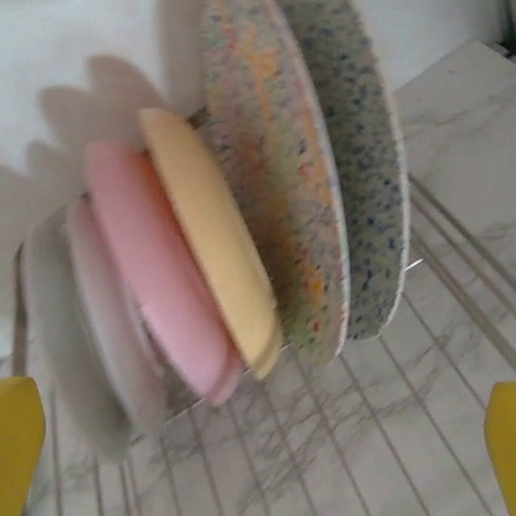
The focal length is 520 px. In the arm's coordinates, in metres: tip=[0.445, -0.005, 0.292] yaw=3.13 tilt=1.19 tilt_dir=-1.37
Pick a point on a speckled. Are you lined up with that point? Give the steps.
Speckled: pixel (360, 151)
Where the gripper would land if lowered vertically: below the image
Gap right in the image ≈ 0.006 m
Gap up in the image ≈ 0.137 m
Image right, in the arm's axes = (cos(yaw), sin(yaw)) = (cos(3.13), sin(3.13)) = (-1.000, 0.012)
Image up, in the arm's axes = (-sin(yaw), cos(yaw)) = (-0.012, -1.000)
Move = gap right × image right + gap up × image up = 0.006 × (-1.000, 0.012) + 0.137 × (-0.012, -1.000) = (-0.008, -0.137) m
New position = tip + move = (0.445, -0.005) + (-0.008, -0.137) = (0.437, -0.142) m
Length of the move = √((-0.008)² + (-0.137)²) = 0.137 m
Lined up (within 0.02 m)? 0.137 ≥ 0.02, so no
